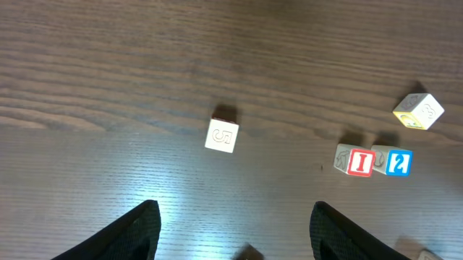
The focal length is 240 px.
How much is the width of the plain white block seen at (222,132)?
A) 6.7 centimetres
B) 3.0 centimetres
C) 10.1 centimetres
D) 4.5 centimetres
B
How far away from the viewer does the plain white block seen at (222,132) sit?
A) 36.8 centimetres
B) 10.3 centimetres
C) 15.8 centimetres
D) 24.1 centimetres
D
